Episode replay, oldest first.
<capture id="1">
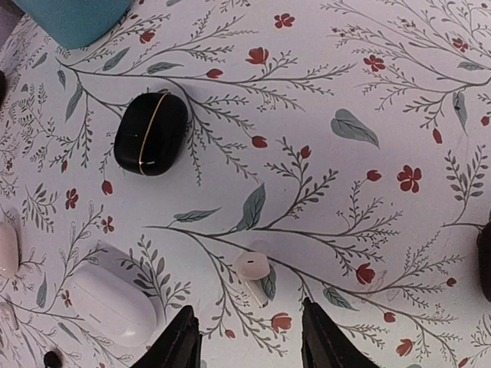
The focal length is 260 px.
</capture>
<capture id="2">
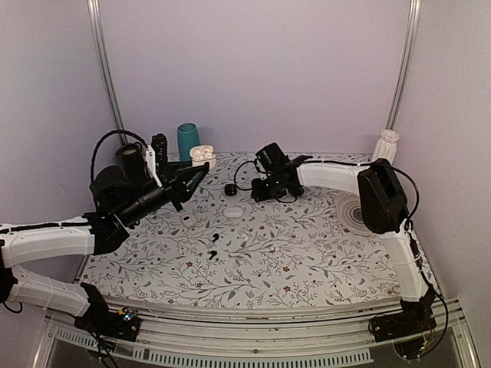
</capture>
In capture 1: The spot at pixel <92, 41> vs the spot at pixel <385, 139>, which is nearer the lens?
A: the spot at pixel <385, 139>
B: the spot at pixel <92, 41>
A: the spot at pixel <385, 139>
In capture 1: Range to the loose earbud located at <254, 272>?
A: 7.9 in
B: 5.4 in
B: 5.4 in
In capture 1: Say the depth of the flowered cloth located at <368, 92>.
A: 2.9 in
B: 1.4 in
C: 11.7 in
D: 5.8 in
D: 5.8 in
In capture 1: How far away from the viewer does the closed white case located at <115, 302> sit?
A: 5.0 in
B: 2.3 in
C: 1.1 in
A: 5.0 in
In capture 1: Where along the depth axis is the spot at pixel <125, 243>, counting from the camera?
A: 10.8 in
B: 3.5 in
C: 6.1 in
C: 6.1 in
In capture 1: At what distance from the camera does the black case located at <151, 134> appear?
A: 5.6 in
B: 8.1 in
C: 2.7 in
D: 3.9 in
A: 5.6 in
